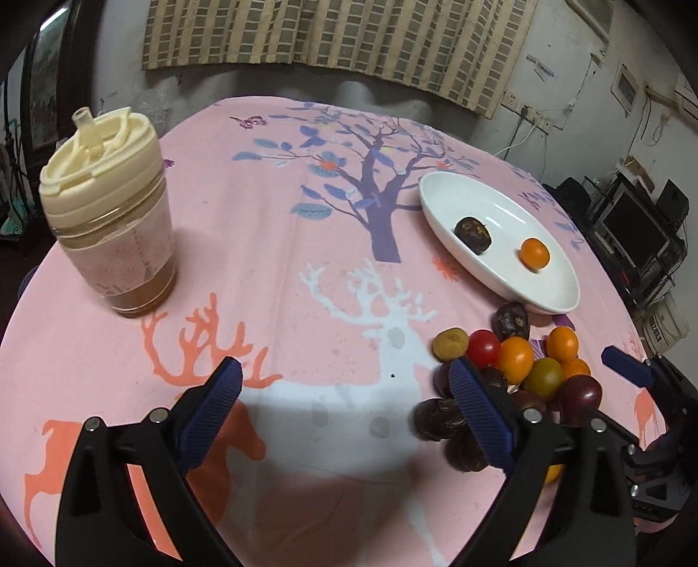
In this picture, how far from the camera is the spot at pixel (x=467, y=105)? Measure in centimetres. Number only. 77.6
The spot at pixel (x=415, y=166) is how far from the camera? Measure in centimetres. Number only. 39.7
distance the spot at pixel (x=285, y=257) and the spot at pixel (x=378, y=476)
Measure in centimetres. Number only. 17.0
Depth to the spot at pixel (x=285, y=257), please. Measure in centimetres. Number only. 21.1
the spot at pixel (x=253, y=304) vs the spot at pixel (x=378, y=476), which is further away spot at pixel (x=253, y=304)
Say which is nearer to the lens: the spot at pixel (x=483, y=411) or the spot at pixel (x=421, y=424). spot at pixel (x=483, y=411)
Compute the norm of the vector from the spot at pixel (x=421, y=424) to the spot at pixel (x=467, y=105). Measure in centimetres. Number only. 108.9
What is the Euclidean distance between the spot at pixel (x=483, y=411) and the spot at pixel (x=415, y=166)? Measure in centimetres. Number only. 40.5
